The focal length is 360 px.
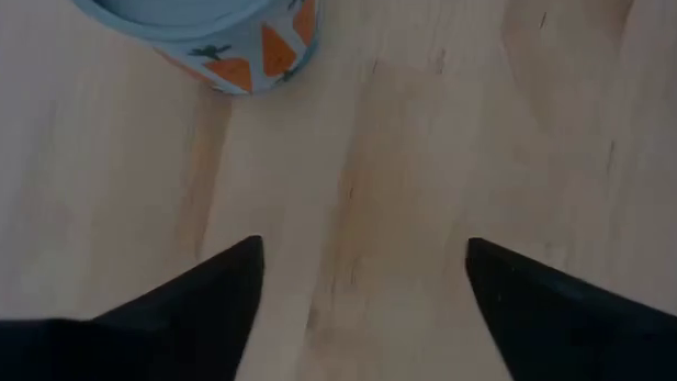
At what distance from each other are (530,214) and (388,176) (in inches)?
2.34

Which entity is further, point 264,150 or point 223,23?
point 264,150

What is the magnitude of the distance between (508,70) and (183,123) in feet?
0.42

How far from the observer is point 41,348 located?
1.36 inches

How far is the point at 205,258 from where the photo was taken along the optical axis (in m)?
0.14

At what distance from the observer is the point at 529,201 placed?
14.2 centimetres

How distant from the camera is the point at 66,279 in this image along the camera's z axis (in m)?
0.14

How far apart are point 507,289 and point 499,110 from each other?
0.08 metres

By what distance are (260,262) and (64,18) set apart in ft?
0.40

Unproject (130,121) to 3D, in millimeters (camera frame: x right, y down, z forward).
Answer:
(-81, -27, 137)

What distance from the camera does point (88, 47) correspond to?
135 mm

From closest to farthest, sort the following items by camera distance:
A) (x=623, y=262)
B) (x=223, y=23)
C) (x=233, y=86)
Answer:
1. (x=223, y=23)
2. (x=233, y=86)
3. (x=623, y=262)

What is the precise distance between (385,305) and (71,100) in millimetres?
146

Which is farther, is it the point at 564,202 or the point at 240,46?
the point at 564,202

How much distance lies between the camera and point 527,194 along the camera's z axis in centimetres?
14.2

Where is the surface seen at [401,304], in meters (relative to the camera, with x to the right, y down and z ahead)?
(0.025, 0.046, 0.142)

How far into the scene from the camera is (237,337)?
0.09 metres

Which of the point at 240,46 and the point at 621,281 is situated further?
the point at 621,281

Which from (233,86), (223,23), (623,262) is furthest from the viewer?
(623,262)

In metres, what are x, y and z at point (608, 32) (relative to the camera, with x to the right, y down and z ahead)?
(0.107, -0.063, 0.140)

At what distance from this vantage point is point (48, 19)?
0.442 ft

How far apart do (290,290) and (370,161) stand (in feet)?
0.20

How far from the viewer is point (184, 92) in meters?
0.14
